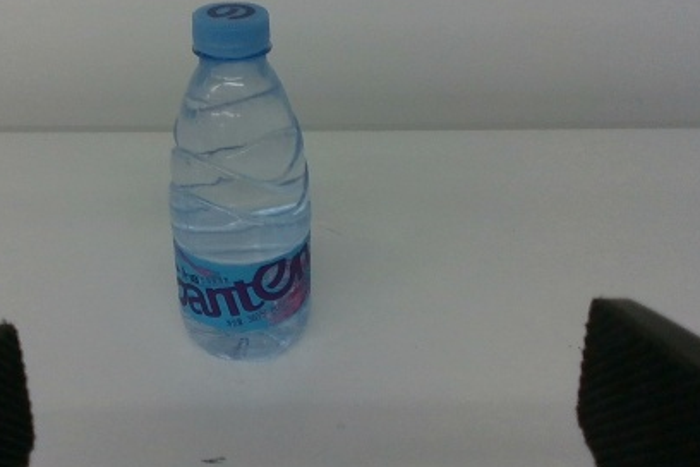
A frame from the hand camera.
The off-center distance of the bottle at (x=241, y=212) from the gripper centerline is 2.1 centimeters left.
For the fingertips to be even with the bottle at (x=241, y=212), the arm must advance 19.4 centimeters.
